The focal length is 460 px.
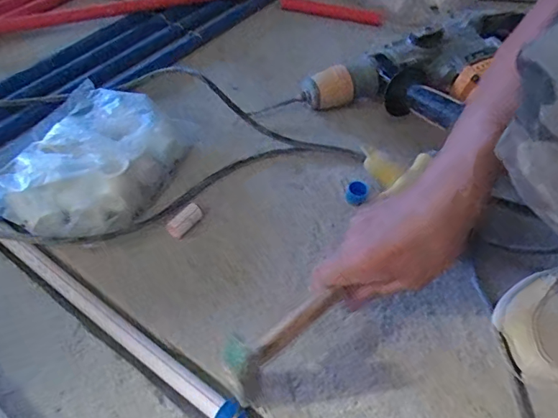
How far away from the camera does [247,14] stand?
0.803 m

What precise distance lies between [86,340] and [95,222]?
0.391 feet

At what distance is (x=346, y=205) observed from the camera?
21.75 inches

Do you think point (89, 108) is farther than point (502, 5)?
No

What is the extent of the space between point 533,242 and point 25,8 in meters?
0.797

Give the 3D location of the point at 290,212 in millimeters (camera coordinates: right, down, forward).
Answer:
(13, 5, 542)

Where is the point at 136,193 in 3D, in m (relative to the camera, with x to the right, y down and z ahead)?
(-0.158, -0.017, 0.494)

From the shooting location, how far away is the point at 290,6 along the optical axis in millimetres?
830

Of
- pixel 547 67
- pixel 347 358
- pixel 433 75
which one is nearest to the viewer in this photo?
pixel 547 67

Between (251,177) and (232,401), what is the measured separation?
0.886 ft

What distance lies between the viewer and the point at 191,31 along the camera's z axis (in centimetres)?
73.1

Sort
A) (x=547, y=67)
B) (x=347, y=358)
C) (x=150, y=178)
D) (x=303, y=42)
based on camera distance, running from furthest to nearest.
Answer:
(x=303, y=42), (x=150, y=178), (x=347, y=358), (x=547, y=67)

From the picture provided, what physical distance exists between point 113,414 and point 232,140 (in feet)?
1.156

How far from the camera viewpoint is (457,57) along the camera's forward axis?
0.649 metres

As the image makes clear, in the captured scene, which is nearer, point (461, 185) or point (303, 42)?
point (461, 185)

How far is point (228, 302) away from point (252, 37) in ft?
1.616

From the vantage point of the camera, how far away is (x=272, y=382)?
41.5 centimetres

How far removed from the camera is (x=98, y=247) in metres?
0.460

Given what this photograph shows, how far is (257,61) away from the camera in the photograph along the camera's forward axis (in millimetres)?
738

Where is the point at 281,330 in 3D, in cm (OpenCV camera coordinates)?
(0.2, 10.0, 37.7)

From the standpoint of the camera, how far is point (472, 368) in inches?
17.63

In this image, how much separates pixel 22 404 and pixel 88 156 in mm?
247

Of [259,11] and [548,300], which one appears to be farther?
[259,11]
